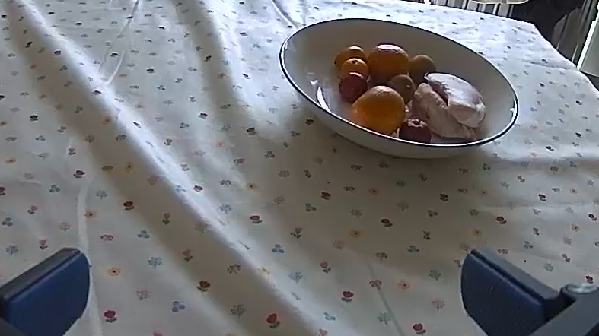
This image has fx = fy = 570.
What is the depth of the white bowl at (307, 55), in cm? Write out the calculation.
True size ≈ 20.4 cm
Edges: (280, 55), (513, 123)
Size in pixels = √((513 - 280)² + (123 - 55)²) = 243 px
Depth = focal length · true size / size in pixels = 570 · 20.4 / 243 = 47.9 cm
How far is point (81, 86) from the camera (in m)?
0.444
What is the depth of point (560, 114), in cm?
52.5
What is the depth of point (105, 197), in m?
0.363
